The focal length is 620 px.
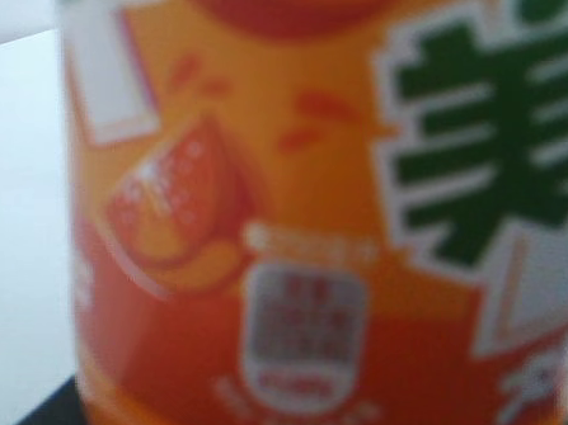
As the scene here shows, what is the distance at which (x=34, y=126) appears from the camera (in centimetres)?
40.7

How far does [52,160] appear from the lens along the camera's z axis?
0.378 m

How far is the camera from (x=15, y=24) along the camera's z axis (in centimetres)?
56.0

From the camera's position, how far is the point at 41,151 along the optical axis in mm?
383

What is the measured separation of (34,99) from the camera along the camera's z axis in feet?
1.443

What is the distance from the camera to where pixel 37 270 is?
296 millimetres

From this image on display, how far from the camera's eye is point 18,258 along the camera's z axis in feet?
0.986

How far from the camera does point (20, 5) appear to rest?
22.07 inches

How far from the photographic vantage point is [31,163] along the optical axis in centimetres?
37.0
